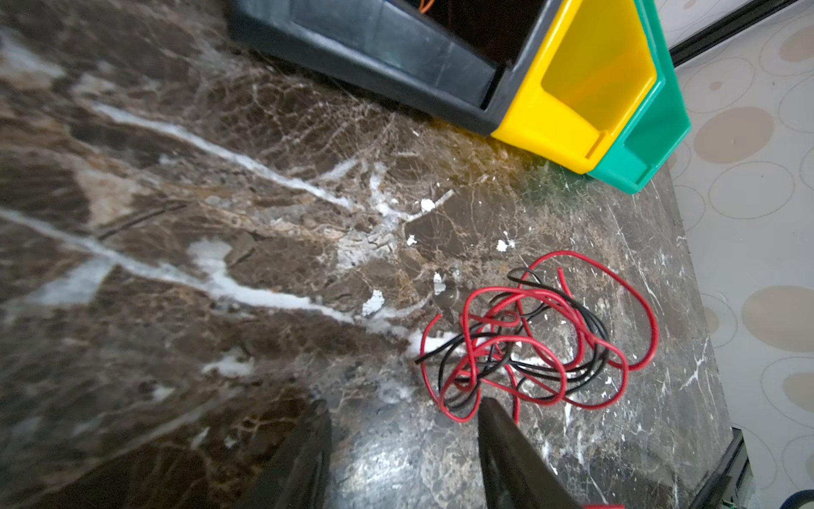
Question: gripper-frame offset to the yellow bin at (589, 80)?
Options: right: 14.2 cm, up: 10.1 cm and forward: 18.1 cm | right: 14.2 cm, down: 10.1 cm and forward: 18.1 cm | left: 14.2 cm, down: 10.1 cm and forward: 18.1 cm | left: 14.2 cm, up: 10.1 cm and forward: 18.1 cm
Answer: right: 14.2 cm, up: 10.1 cm and forward: 18.1 cm

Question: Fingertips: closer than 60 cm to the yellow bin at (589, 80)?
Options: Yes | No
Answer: Yes

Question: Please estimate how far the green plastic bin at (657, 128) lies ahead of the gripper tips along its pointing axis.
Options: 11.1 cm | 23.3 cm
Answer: 23.3 cm

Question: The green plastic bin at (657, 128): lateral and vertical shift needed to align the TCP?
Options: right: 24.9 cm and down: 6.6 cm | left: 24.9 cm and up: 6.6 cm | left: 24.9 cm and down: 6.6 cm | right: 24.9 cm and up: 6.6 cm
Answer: right: 24.9 cm and up: 6.6 cm

